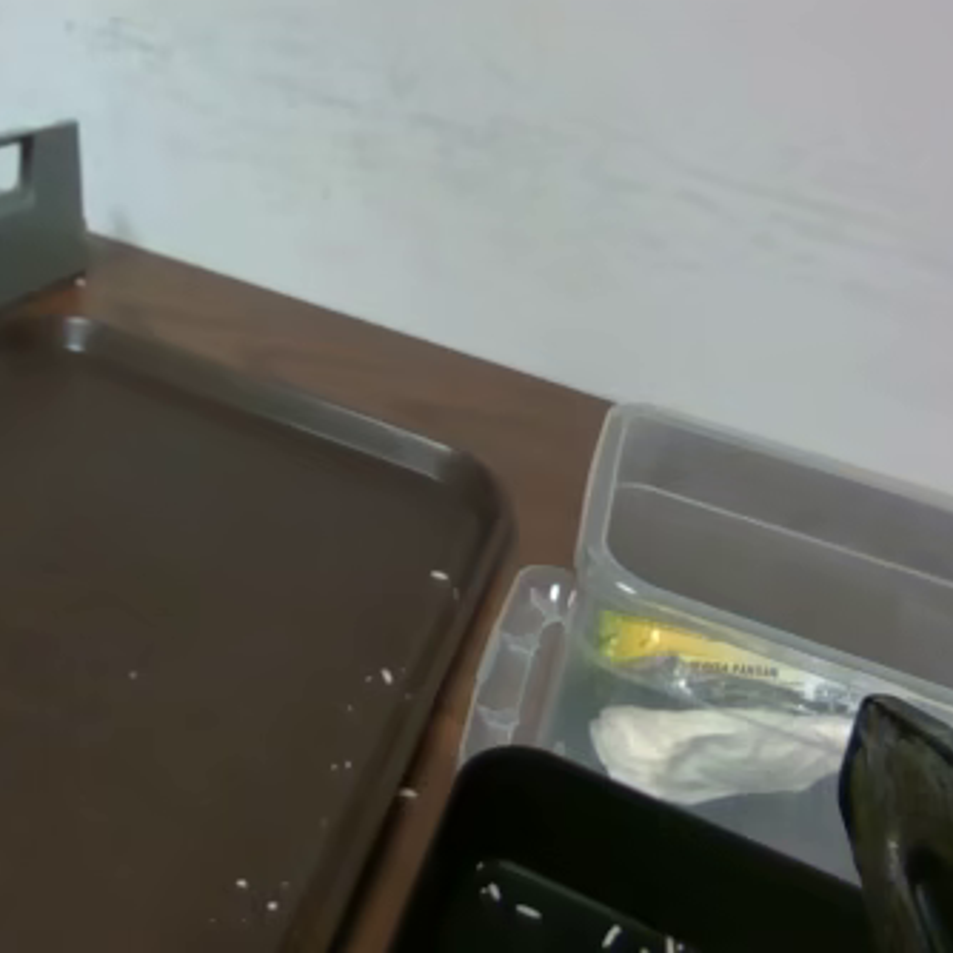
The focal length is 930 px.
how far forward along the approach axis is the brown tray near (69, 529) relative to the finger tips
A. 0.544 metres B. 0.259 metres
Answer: B
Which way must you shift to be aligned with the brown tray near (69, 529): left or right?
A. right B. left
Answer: B
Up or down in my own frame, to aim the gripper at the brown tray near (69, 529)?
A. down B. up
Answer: A
